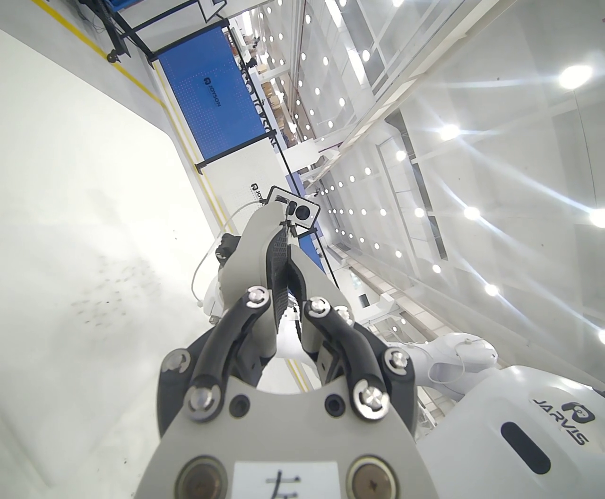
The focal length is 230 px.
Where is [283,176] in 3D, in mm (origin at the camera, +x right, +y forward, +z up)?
(-142, 3120, 1018)

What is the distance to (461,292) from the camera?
5.728 m

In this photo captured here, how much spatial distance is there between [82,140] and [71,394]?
323 mm

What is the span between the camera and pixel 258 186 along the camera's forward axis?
3.131 metres

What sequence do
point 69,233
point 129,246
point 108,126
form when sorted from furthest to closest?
point 108,126 → point 129,246 → point 69,233

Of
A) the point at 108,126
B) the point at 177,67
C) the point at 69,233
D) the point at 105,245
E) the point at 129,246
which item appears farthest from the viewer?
the point at 177,67

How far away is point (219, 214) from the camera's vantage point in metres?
3.142

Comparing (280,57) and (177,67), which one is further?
(280,57)

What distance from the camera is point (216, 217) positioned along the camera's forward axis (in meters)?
3.079

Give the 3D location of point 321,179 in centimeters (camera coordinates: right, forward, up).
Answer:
(90.3, 741.7, 234.2)

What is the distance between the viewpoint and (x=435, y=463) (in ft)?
0.999

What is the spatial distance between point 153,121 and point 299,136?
5.667 meters

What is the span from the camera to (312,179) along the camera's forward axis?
292.84 inches

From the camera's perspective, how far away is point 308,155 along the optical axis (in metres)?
5.989

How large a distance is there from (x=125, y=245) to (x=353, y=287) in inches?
278.81

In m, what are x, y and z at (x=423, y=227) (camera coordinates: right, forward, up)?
(3.299, 5.686, 0.600)

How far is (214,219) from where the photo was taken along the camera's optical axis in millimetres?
3006

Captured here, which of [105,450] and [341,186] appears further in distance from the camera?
[341,186]

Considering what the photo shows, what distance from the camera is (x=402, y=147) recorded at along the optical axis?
5.191 metres

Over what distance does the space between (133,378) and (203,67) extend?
3593mm

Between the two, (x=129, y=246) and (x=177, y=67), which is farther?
(x=177, y=67)

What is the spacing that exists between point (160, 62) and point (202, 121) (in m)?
0.867

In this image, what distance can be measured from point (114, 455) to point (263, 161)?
10.471 ft
